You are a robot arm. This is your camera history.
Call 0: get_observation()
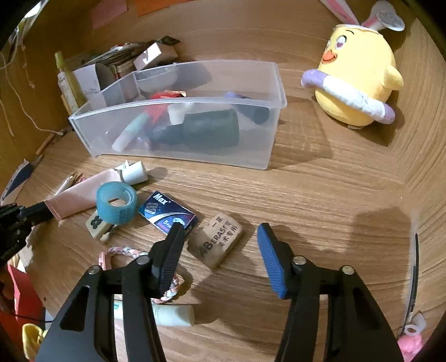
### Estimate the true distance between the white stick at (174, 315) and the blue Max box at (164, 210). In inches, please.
3.3

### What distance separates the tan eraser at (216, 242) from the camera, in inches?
4.6

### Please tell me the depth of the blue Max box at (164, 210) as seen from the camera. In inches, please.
5.4

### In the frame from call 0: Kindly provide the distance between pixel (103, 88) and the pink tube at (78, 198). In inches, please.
10.0

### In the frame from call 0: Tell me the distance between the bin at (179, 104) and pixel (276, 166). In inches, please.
4.4

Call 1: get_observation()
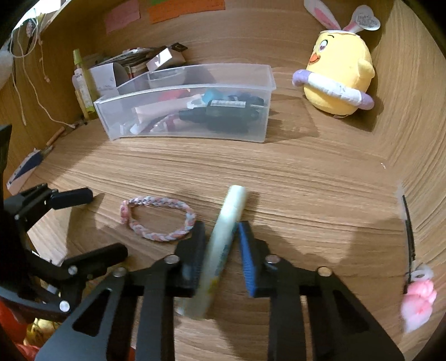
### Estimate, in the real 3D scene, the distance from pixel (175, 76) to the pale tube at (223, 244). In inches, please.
13.0

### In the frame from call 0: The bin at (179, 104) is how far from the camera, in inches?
4.9

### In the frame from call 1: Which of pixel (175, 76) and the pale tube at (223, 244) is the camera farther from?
pixel (175, 76)

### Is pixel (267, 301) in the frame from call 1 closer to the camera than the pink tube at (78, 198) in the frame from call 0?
yes

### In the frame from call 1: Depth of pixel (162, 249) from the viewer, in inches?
4.8

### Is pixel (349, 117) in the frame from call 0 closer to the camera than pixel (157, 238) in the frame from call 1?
no

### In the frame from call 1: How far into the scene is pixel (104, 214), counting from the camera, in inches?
5.7

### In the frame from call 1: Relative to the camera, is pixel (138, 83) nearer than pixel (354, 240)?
no

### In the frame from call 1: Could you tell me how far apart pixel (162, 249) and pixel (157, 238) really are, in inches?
0.4

